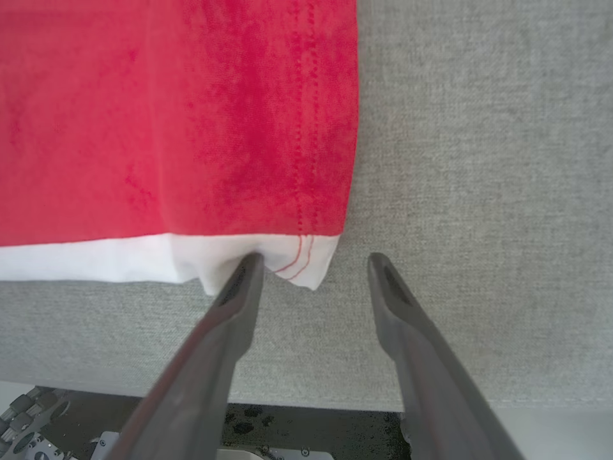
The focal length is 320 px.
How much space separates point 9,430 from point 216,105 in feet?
1.62

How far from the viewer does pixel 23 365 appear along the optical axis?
164mm

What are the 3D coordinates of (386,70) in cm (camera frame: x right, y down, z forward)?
(2.4, -4.8, 9.1)

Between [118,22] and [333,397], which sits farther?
[333,397]

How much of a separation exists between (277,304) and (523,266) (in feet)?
0.28

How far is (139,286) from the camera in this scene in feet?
0.42

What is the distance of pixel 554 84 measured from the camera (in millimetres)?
85

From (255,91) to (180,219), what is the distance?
0.05 metres

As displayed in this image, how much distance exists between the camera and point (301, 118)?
9.5cm

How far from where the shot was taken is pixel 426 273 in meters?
0.10

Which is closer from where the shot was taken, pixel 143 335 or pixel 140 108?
pixel 140 108

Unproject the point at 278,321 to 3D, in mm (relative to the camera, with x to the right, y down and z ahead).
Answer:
(-11, 35, 120)

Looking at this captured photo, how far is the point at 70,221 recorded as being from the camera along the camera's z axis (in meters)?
0.12

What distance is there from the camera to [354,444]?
1.086ft

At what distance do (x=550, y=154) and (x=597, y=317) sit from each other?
0.06 meters

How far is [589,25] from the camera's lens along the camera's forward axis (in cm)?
8.0

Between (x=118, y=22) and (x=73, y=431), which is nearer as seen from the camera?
(x=118, y=22)

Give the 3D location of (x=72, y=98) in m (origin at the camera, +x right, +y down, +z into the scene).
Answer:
(-0.079, -0.044, 0.107)

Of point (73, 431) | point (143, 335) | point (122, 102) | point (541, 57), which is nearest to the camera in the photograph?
point (541, 57)

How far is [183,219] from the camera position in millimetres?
104

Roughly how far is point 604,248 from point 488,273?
36 mm

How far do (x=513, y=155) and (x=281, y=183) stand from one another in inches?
2.82

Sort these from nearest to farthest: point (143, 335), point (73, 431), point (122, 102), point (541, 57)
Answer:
point (541, 57), point (122, 102), point (143, 335), point (73, 431)
